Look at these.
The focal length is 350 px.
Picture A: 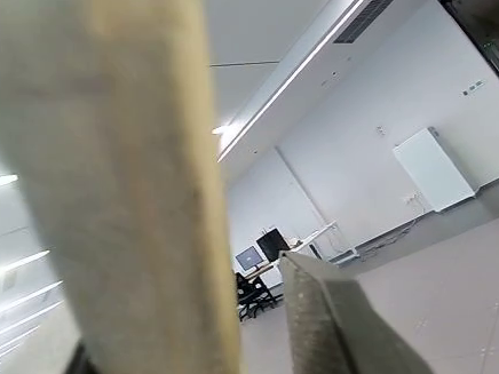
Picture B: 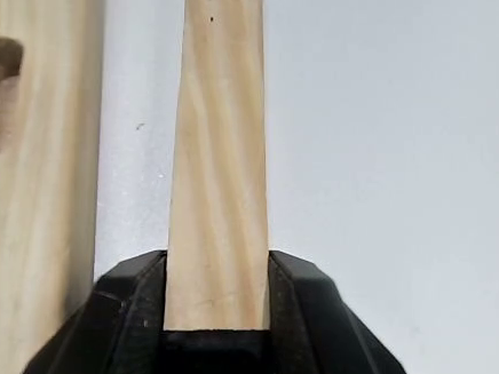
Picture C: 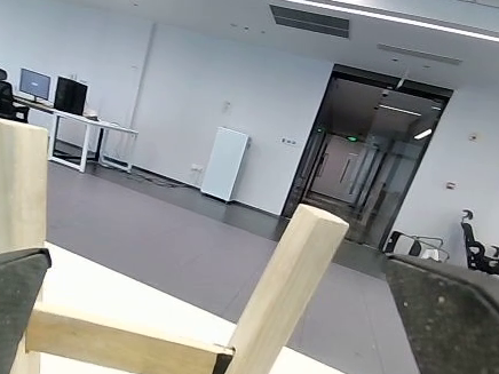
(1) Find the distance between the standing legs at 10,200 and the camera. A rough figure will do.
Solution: About 15cm
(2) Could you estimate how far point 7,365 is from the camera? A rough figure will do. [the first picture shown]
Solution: About 6cm
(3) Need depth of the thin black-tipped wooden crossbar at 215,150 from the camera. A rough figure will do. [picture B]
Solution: About 10cm
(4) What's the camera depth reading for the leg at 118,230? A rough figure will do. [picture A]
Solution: About 5cm
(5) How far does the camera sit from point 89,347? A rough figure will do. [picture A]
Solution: About 6cm
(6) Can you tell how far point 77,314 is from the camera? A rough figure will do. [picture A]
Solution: About 6cm
